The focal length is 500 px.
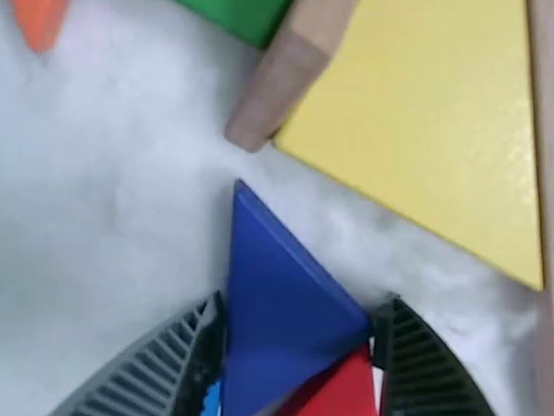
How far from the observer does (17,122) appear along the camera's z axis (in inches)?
3.76

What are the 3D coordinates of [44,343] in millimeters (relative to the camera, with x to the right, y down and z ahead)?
(-57, 33, 119)

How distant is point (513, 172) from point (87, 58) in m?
0.082

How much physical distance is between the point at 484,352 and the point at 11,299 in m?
0.115

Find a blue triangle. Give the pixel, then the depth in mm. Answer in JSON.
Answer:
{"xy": [273, 289], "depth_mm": 111}

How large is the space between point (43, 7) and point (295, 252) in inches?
2.58

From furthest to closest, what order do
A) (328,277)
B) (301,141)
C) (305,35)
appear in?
(328,277) → (301,141) → (305,35)

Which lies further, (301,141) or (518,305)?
(518,305)

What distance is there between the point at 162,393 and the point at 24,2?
7.2 cm

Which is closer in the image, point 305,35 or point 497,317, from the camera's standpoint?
point 305,35

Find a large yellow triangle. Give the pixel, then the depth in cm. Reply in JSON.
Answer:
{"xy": [427, 112], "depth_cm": 9.2}

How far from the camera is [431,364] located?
103mm

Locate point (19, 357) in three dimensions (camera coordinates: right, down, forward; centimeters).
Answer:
(-6.4, 3.7, 12.0)

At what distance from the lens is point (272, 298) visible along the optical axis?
4.42 inches

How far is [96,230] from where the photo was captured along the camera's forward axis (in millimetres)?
107

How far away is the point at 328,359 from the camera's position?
0.121 meters

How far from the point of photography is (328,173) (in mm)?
96

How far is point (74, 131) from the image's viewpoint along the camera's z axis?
0.097 meters

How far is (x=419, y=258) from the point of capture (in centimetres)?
11.4
